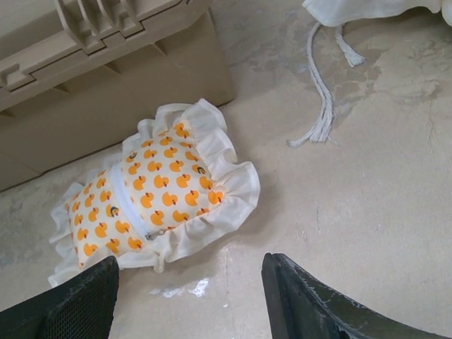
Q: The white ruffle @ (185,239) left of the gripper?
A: Yes.
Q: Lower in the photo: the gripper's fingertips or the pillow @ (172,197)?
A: The gripper's fingertips are lower in the photo.
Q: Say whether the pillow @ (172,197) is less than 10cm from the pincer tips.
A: No.
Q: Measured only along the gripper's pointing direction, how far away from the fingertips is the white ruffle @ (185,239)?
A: Looks like 13.0cm.
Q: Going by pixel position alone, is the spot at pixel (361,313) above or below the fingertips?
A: The spot at pixel (361,313) appears below the fingertips in the image.
